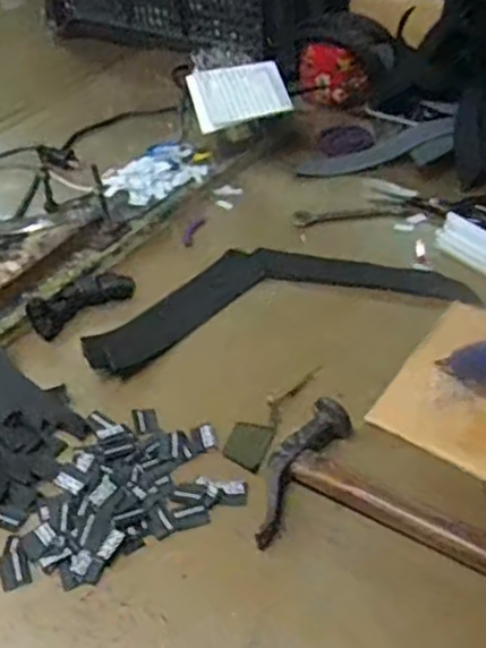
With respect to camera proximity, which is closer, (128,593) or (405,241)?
(128,593)

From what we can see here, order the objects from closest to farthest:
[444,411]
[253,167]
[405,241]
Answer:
[444,411] < [405,241] < [253,167]

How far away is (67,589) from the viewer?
0.479m

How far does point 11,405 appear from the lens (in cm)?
58.4

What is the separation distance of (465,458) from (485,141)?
41.9cm

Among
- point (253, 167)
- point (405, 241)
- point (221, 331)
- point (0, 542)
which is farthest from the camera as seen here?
point (253, 167)

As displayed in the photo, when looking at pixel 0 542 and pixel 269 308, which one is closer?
pixel 0 542

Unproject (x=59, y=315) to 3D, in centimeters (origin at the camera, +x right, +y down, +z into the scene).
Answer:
(-16.7, -0.7, 67.2)

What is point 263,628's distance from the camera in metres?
0.459

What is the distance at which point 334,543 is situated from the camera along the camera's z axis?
50.2 centimetres

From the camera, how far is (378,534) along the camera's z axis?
0.502 metres

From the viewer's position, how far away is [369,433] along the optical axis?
57.6 centimetres

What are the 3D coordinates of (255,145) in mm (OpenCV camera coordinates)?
(14, -209, 872)

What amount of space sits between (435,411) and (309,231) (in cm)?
27.1

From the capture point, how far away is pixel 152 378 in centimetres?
62.3

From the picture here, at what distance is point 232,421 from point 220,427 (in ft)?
0.036

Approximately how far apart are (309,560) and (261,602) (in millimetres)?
45

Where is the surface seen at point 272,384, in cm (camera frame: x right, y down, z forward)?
(2.4, 5.0, 61.0)

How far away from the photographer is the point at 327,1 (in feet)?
3.256

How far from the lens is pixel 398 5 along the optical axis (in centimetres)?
105.4

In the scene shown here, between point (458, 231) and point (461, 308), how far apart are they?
0.088 m

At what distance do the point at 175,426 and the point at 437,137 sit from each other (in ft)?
1.535

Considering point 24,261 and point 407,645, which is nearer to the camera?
point 407,645
